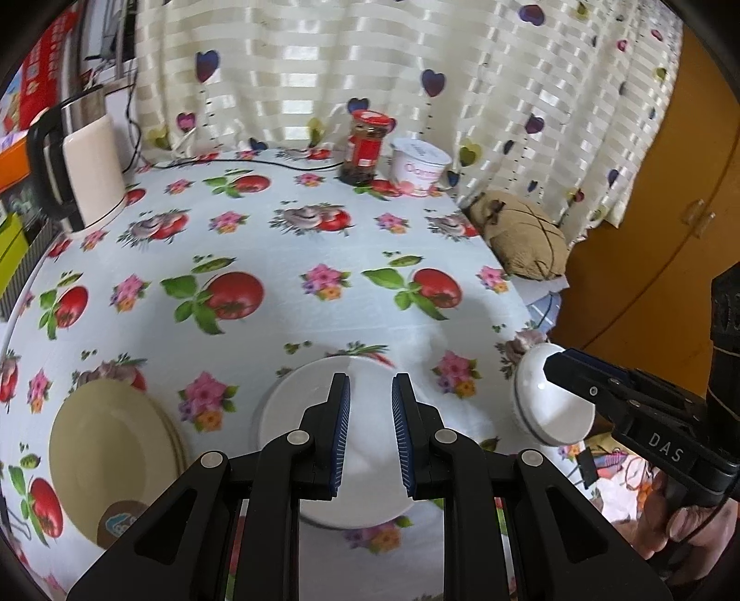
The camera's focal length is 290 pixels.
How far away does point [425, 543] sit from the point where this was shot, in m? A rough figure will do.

About 0.17 meters.

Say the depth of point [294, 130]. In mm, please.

483 millimeters.

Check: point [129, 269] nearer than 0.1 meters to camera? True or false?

False.

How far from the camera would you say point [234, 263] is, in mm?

Point [234, 263] sits about 307 millimeters away.

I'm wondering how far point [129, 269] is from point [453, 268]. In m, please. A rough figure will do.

Around 0.44 meters.

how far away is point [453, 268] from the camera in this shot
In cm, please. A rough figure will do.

The depth is 39 centimeters.

